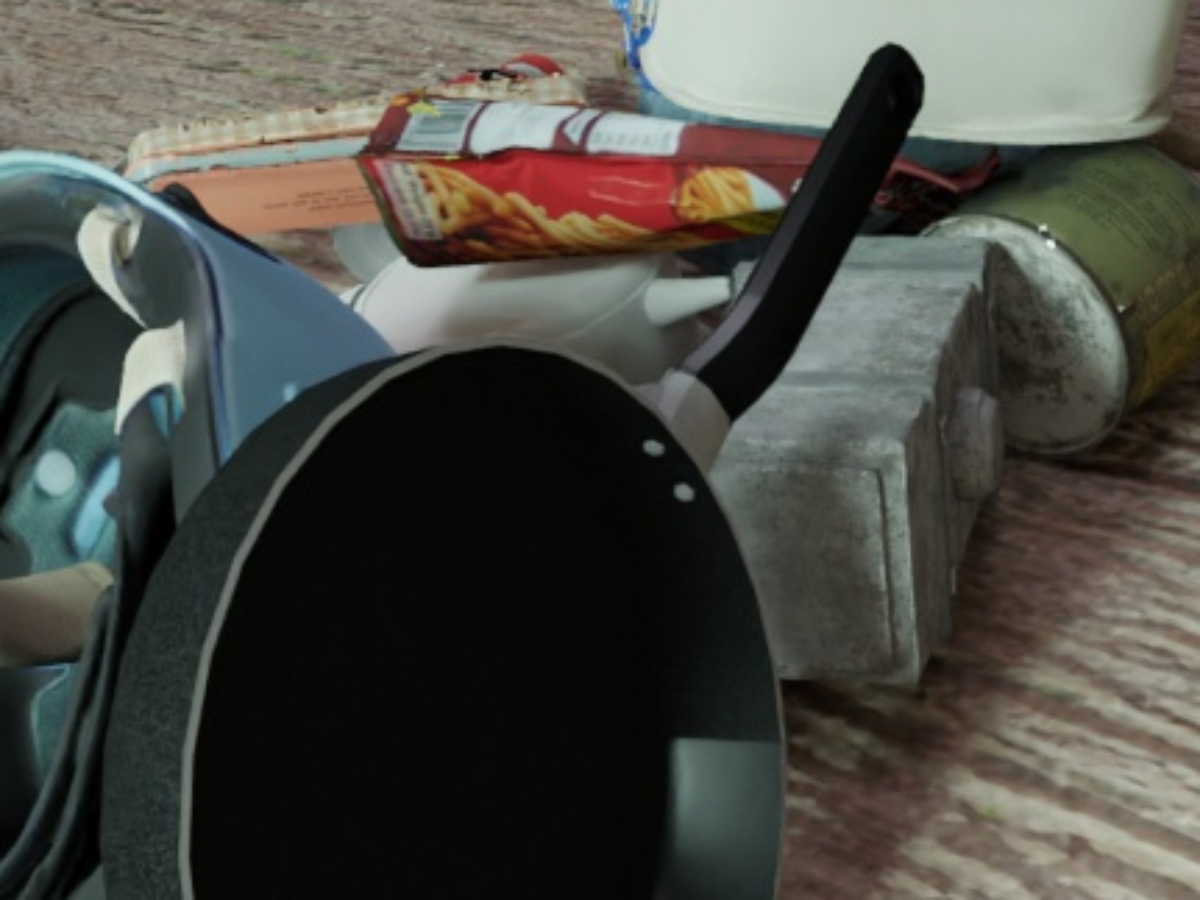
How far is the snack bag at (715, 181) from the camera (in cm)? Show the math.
Edge pixels: (359, 164), (998, 164)
Physical span ~ 22.0 cm
Span in pixels = 998 - 359 = 639 px
Focal length ~ 2550 px
Distance from the camera = focal length * physical span / span in pixels = 2550 * 22.0 / 639 = 87.8 cm
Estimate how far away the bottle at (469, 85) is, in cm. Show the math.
Edge pixels: (335, 258), (566, 66)
Physical span ~ 13.8 cm
Span in pixels = sqrt((566 - 335)**2 + (258 - 66)**2) = 300 px
Distance from the camera = focal length * physical span / span in pixels = 2550 * 13.8 / 300 = 117.3 cm
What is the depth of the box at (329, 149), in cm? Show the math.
Edge pixels: (125, 173), (583, 81)
Physical span ~ 18.1 cm
Span in pixels = sqrt((583 - 125)**2 + (173 - 81)**2) = 467 px
Distance from the camera = focal length * physical span / span in pixels = 2550 * 18.1 / 467 = 98.8 cm
